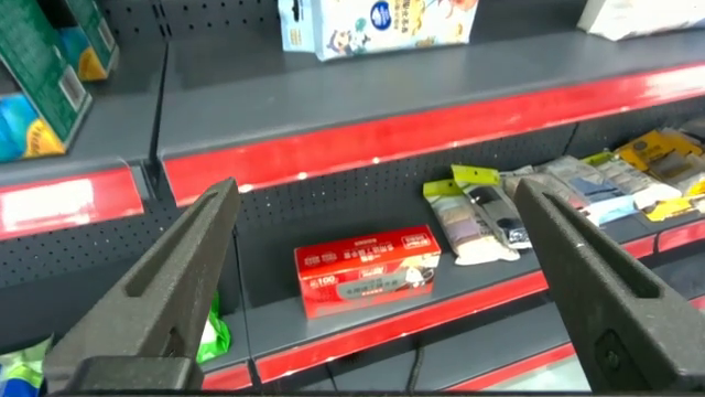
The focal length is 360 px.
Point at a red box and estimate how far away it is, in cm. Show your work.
Pixel: (369, 270)
Endpoints: (298, 284), (439, 256)
Apparent size = √((439 - 298)² + (284 - 256)²) = 144 px
Physical size ≈ 23.6 cm
Distance = focal length × physical size / apparent size = 360 × 23.6 / 144 = 59.0 cm
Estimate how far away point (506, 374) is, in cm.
99.3
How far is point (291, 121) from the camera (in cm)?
33.3
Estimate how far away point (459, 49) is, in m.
0.469
